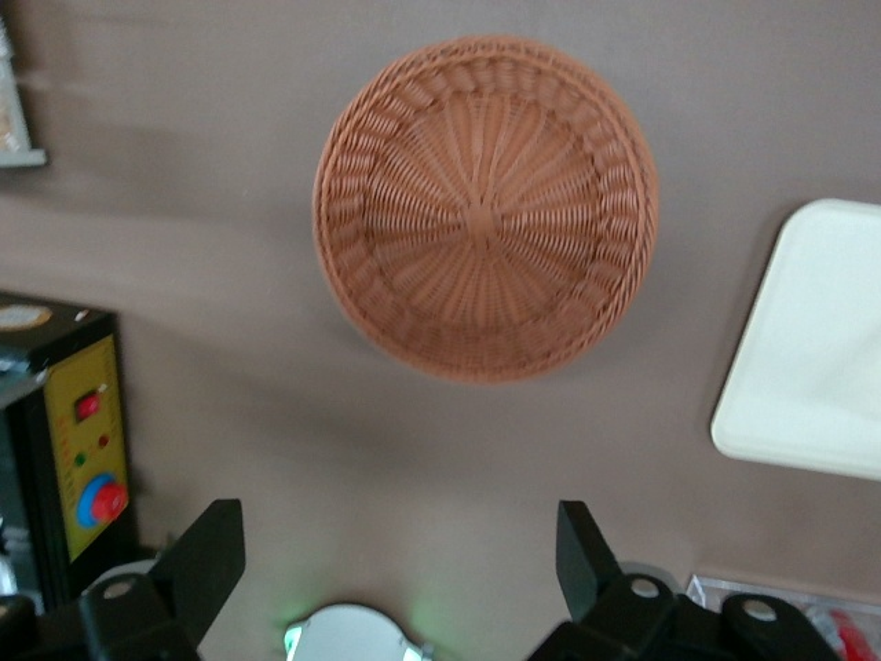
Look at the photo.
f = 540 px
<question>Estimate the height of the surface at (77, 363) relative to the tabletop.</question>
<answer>roughly 6.8 cm</answer>
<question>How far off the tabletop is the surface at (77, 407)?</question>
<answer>roughly 7.7 cm</answer>
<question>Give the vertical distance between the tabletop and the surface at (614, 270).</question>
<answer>roughly 3.7 cm</answer>
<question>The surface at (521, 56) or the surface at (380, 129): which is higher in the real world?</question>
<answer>the surface at (521, 56)</answer>
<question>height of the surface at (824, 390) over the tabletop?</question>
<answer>roughly 0.0 cm</answer>
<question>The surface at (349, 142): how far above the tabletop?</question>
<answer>roughly 4.2 cm</answer>
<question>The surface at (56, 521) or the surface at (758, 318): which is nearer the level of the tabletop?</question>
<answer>the surface at (758, 318)</answer>
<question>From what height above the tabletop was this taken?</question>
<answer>roughly 51.4 cm</answer>
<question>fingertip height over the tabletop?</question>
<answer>roughly 38.2 cm</answer>
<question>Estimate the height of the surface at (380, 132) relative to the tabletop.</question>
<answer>roughly 2.4 cm</answer>
